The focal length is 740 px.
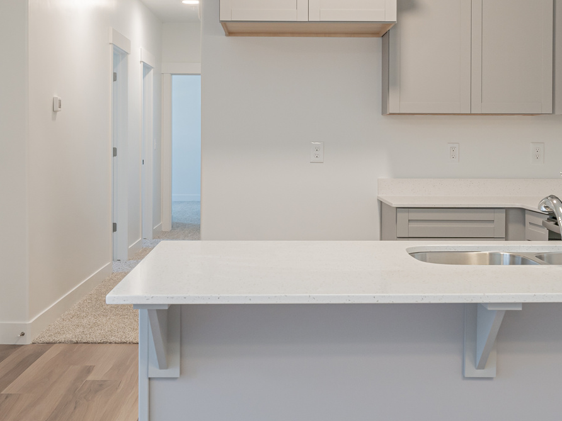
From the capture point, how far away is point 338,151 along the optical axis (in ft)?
14.0

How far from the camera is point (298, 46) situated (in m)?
4.19

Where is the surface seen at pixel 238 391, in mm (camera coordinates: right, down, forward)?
(-102, 440, 1855)

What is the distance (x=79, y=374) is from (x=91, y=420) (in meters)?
0.64

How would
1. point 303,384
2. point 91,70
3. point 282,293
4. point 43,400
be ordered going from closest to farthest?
point 282,293 < point 303,384 < point 43,400 < point 91,70

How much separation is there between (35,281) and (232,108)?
5.18 ft

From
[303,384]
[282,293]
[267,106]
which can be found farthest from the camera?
[267,106]

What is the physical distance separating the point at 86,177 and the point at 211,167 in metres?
1.71

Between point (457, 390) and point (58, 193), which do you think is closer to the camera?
point (457, 390)

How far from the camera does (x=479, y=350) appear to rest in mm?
1808

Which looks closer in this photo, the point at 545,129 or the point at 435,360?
the point at 435,360

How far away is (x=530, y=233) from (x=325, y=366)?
212 cm

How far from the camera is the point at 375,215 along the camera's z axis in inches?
170

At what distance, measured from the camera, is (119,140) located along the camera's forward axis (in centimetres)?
709

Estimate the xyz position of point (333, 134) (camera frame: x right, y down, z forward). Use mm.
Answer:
(309, -448, 4259)

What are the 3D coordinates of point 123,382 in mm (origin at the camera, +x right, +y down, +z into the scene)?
(-758, 824, 3669)

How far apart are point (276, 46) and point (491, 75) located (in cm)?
122

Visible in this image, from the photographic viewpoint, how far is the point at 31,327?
4.41 metres

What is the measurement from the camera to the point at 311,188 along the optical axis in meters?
4.29

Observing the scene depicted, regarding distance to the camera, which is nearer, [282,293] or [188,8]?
[282,293]

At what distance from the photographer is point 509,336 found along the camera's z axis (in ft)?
6.09

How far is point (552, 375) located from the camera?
1866 millimetres

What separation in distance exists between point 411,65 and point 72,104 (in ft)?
8.21
